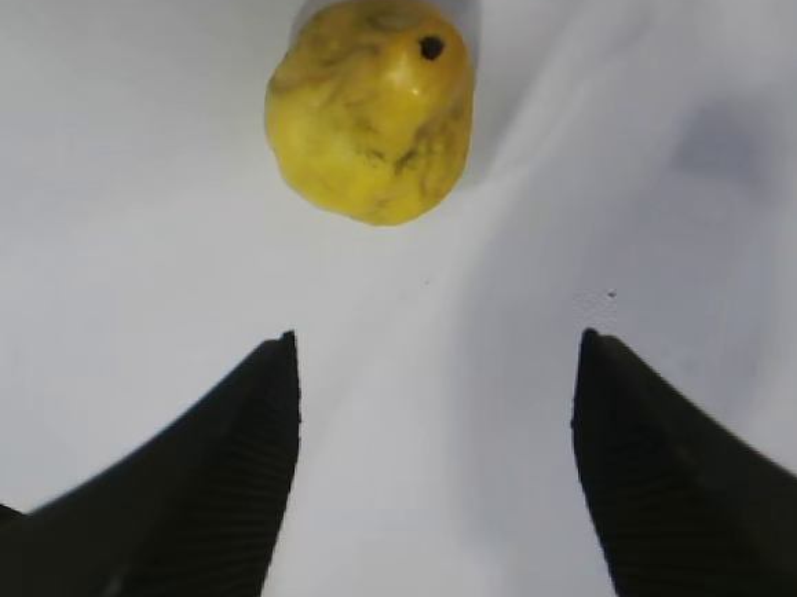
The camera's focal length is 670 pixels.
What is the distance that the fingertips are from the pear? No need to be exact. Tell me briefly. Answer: Around 9 cm, I'd say.
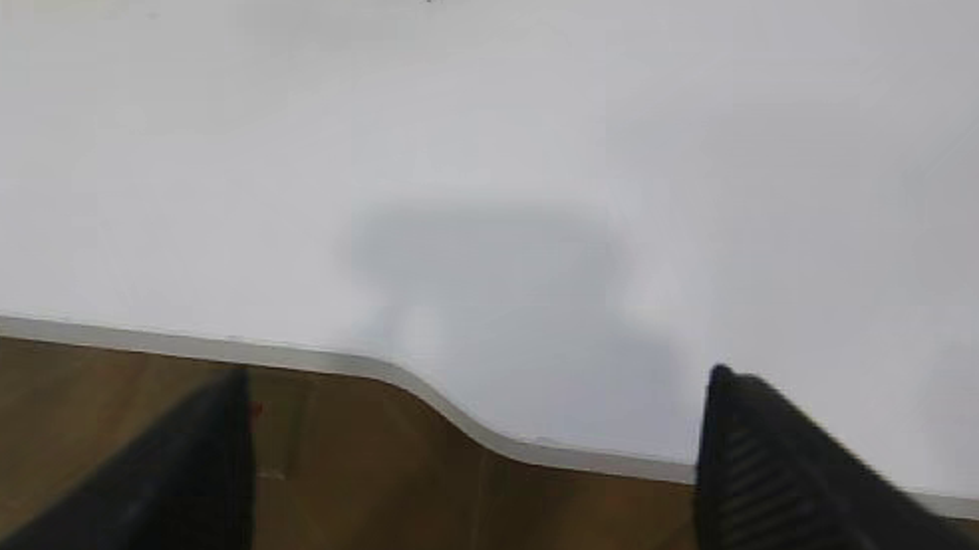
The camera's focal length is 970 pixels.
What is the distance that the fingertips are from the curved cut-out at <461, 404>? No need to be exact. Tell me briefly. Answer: Around 21 cm, I'd say.
